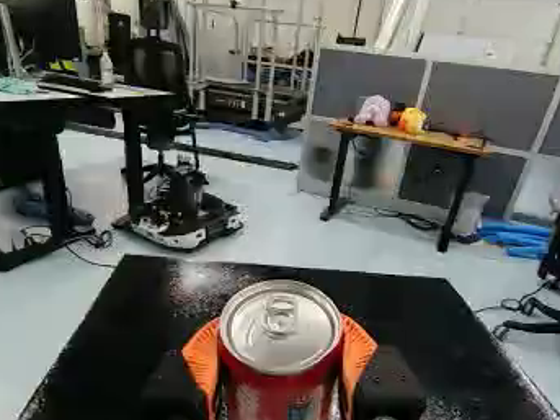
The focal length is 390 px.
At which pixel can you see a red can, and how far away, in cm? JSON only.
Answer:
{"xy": [280, 406], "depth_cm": 16.1}

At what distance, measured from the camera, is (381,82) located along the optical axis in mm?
3065

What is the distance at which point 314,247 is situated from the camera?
2.523 metres

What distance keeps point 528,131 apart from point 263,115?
3.527 m

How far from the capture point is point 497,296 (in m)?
2.213

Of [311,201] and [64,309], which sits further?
[311,201]

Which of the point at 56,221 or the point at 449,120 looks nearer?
the point at 56,221

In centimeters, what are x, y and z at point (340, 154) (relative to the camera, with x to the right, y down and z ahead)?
(44.1, -38.8, 292.6)

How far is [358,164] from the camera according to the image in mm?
3258

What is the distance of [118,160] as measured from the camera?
3.845m

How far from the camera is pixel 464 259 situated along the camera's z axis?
8.655ft

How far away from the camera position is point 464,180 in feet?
9.048

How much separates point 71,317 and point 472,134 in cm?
284.3

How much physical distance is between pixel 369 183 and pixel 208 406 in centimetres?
324.5

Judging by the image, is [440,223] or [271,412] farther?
[440,223]

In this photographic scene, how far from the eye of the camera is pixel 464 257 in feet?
8.740

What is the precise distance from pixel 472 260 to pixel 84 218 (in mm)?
2515

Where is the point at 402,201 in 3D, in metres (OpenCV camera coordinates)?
(0.990, -0.054, 3.197)
